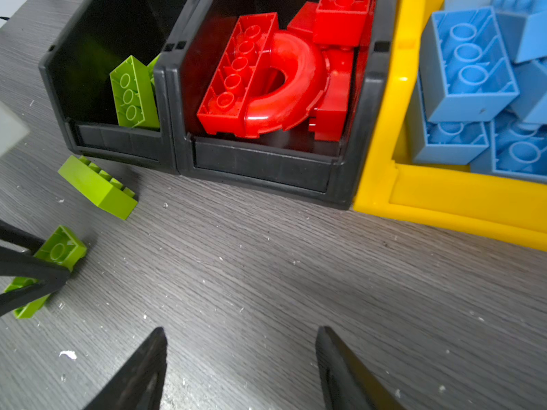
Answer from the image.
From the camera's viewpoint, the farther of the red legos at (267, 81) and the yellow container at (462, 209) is the red legos.
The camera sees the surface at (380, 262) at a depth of 15.7 cm.
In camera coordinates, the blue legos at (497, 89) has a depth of 13.9 cm.
